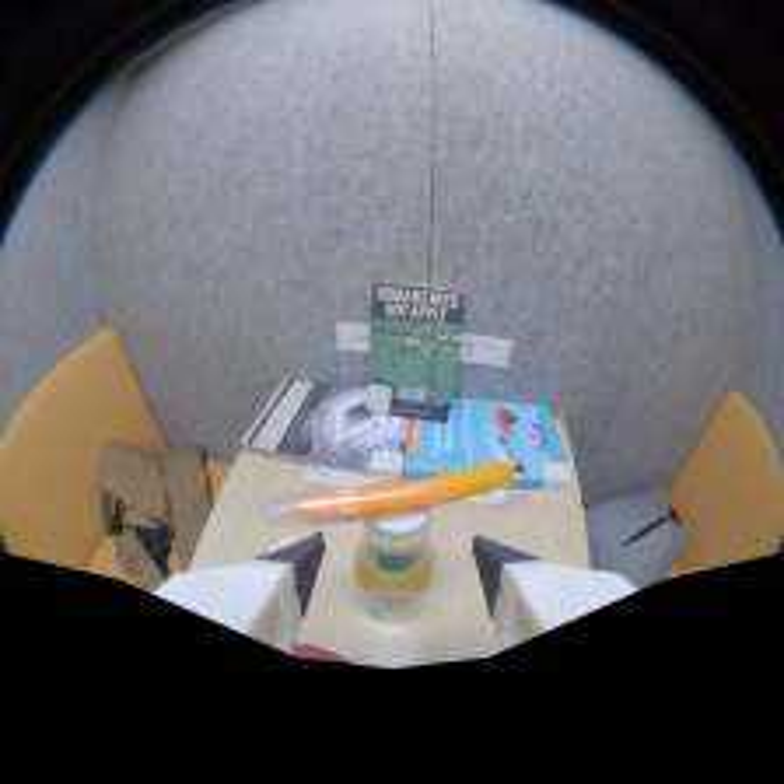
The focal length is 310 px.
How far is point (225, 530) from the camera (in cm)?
34.0
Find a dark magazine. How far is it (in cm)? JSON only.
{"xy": [323, 421], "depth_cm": 49.6}
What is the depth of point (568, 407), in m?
0.534
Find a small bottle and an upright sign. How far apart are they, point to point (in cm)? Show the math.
Small bottle: at (397, 568), depth ≈ 17.9 cm
Upright sign: at (418, 348), depth ≈ 47.0 cm
Offset across the image ≈ 19.0 cm
Depth offset = 47.0 − 17.9 = 29.1 cm
Total distance = √(offset across the image² + depth offset²) = √(19.0² + 29.1²) = 34.8 cm
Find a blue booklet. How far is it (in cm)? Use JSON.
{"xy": [498, 439], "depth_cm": 46.5}
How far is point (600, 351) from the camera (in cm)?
45.8
